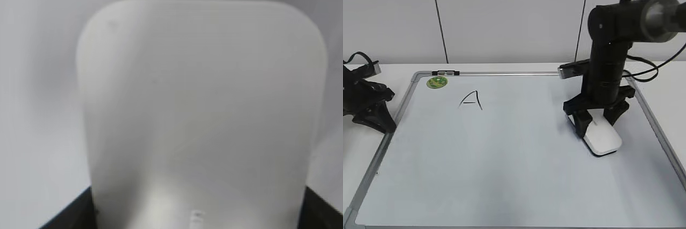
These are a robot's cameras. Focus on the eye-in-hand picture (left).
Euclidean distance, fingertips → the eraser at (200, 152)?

About 3.4 cm.

